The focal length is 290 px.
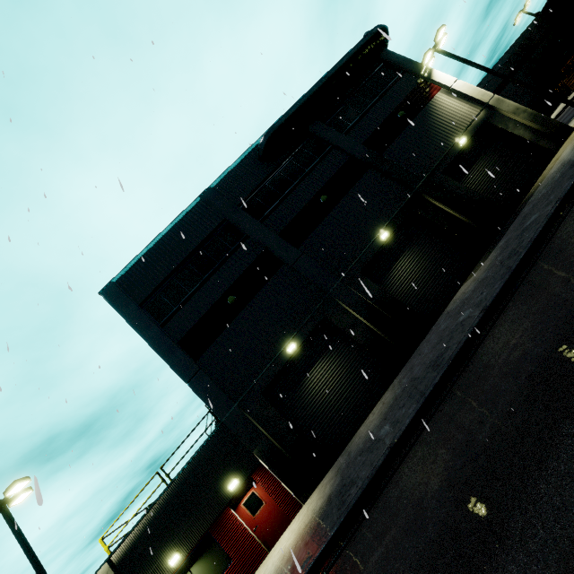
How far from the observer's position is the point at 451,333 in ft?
33.9

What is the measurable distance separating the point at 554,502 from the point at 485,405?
2733mm

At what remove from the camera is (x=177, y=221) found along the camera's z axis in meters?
17.4

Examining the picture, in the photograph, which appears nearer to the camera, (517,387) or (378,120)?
(517,387)

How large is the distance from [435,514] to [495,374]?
317 centimetres

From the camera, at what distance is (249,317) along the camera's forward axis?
49.5 ft

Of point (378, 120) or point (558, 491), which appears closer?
point (558, 491)

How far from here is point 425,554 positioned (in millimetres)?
4461

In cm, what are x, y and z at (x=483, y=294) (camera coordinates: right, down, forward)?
(692, 27, 1009)

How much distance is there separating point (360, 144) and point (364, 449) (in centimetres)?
1657

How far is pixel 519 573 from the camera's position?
10.1 ft

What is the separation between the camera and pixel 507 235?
521 inches

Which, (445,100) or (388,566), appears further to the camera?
(445,100)

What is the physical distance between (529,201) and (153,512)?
22.7 meters

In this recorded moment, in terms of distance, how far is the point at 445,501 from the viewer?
16.1 feet

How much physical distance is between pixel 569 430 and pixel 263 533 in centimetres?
1282

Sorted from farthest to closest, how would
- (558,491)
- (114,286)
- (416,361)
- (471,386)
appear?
1. (114,286)
2. (416,361)
3. (471,386)
4. (558,491)

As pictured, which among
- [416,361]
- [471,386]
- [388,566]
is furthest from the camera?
[416,361]

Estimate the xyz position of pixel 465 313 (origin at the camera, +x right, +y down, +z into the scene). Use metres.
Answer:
(6.51, 0.96, 10.45)

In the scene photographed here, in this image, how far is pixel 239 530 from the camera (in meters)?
12.1

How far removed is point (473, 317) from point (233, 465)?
11.6 metres

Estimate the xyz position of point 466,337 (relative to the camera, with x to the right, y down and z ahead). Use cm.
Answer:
(536, 151, 856)

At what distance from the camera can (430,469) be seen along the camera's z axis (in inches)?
235
